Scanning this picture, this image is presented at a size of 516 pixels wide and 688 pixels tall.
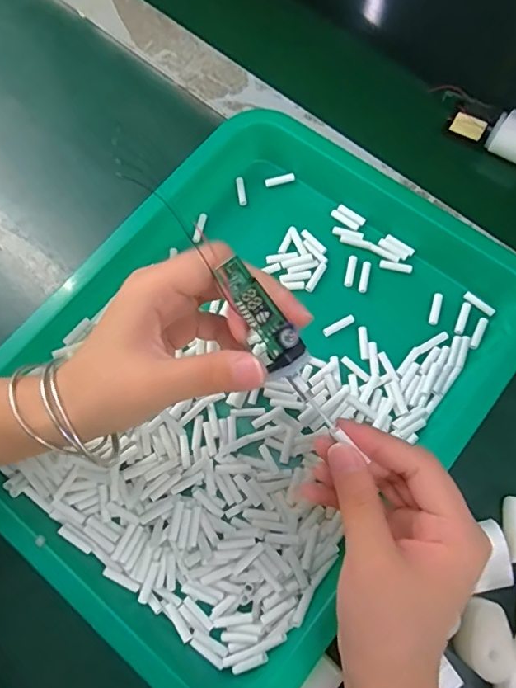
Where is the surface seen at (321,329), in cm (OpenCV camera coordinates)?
(4.3, -0.9, 34.2)

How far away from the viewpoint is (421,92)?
1.404 feet

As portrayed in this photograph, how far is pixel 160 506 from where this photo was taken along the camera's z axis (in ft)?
1.00

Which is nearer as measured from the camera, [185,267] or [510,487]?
[185,267]

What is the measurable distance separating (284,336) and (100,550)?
0.625 ft

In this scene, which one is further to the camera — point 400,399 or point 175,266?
point 400,399

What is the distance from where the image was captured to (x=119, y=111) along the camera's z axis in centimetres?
41.8

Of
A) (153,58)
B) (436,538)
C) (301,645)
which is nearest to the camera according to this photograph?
(436,538)

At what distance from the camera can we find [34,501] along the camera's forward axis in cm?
30.5

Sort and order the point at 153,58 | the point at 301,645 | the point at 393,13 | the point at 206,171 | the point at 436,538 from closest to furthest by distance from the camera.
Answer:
the point at 436,538 → the point at 301,645 → the point at 206,171 → the point at 153,58 → the point at 393,13

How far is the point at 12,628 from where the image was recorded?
323 mm

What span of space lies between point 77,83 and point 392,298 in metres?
0.33

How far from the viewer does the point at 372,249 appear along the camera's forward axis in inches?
14.19

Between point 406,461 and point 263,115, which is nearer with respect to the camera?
point 406,461

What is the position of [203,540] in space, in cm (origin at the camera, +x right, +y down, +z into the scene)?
(-3.3, 11.8, 29.9)

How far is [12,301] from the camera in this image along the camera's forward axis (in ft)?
1.21

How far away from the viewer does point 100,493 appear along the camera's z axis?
30.9cm

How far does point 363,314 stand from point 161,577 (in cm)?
21.0

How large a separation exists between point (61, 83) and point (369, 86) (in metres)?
0.27

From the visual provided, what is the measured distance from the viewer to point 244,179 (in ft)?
1.25

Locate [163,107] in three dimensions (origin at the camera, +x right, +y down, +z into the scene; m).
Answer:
(-0.078, -0.195, 0.419)

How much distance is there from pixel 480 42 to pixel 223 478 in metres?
1.05

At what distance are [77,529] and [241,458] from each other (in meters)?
0.11
